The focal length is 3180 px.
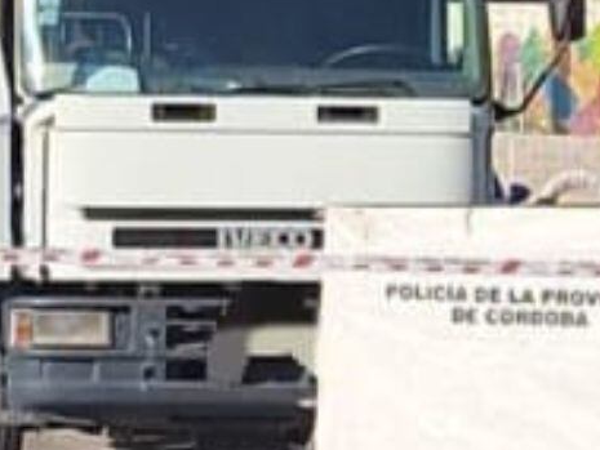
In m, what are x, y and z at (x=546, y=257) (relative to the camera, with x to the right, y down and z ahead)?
(0.93, 0.12, 12.00)

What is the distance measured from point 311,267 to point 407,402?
29.8 inches

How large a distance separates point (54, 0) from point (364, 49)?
4.34ft

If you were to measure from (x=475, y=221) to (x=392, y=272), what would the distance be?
14.9 inches

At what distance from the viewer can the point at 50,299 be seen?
13.1 meters

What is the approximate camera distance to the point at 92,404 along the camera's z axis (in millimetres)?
12946

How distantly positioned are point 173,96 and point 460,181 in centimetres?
129

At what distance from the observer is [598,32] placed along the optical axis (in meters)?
52.4

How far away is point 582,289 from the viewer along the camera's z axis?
12.0 meters

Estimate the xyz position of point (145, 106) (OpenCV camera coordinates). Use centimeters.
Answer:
(-64, -49, 1311)

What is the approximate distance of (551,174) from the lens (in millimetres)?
40703

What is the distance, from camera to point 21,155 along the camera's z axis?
13666 mm

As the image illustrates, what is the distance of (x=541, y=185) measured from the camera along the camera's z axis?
39183 mm

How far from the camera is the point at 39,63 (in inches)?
527

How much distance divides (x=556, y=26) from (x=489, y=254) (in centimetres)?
273

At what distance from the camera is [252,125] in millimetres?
13162

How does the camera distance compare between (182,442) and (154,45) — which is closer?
(154,45)

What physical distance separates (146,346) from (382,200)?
1.16m

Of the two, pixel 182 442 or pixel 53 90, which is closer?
pixel 53 90

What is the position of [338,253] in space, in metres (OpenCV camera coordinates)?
(0.15, 0.11, 12.31)
